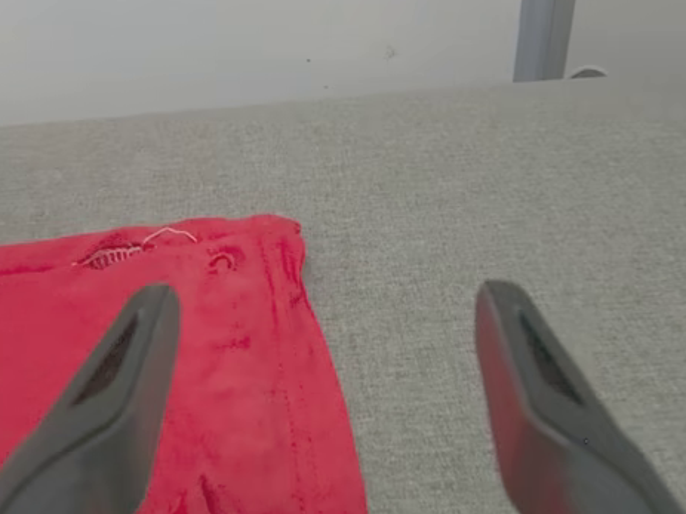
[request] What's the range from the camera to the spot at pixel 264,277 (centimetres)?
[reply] 26.2 cm
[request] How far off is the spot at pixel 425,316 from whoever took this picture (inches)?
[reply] 10.1 in
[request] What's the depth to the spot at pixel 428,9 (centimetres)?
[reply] 56.1 cm
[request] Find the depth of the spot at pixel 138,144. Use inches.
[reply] 14.1 in
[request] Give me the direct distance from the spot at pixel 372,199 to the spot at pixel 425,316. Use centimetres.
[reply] 7.3 cm
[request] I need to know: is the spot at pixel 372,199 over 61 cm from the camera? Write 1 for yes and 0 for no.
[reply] 0
